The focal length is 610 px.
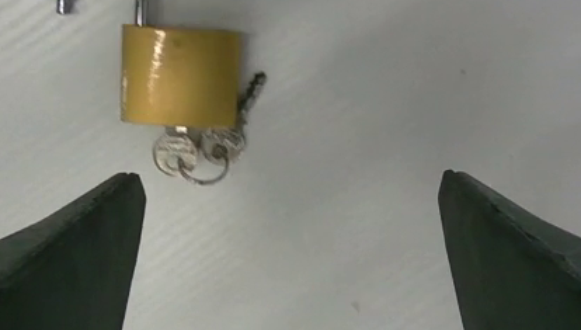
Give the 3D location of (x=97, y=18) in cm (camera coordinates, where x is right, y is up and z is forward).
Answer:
(-6.2, 4.7, 19.2)

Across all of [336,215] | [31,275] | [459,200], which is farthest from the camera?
[336,215]

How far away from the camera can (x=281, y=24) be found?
0.634 feet

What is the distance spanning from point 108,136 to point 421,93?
106 mm

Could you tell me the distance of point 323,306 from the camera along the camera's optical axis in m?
0.225

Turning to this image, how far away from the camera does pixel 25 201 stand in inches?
8.31

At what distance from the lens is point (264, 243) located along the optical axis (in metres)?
0.217

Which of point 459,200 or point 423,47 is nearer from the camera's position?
point 459,200

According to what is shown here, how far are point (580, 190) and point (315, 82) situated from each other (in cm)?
10.1

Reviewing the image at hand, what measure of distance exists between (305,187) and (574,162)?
94mm

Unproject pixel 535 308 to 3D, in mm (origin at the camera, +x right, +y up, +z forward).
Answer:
(37, -21, 92)

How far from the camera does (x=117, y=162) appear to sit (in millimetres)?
207

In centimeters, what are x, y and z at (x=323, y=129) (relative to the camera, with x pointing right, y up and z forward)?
(1.1, 1.2, 20.4)

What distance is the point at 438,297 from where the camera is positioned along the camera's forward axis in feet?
0.735

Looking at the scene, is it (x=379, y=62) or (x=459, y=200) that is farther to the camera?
(x=379, y=62)

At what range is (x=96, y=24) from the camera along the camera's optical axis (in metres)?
0.193

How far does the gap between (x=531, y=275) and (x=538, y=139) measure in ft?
0.411

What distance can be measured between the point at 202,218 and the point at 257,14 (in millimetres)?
73

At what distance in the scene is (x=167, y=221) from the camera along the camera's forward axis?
21.4 centimetres

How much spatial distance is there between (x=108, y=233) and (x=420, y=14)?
0.122 meters

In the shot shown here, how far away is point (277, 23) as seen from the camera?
193 millimetres

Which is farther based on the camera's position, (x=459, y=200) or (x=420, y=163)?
(x=420, y=163)

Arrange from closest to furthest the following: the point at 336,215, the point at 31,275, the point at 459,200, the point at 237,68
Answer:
1. the point at 31,275
2. the point at 459,200
3. the point at 237,68
4. the point at 336,215
